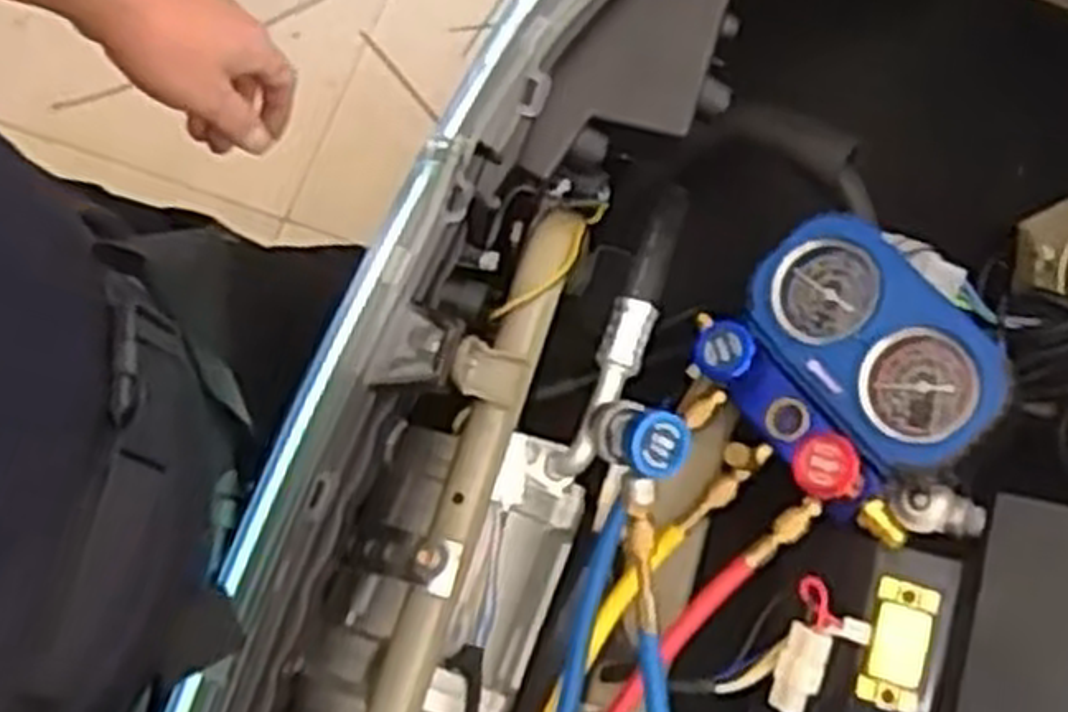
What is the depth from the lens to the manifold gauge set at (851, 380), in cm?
66.5
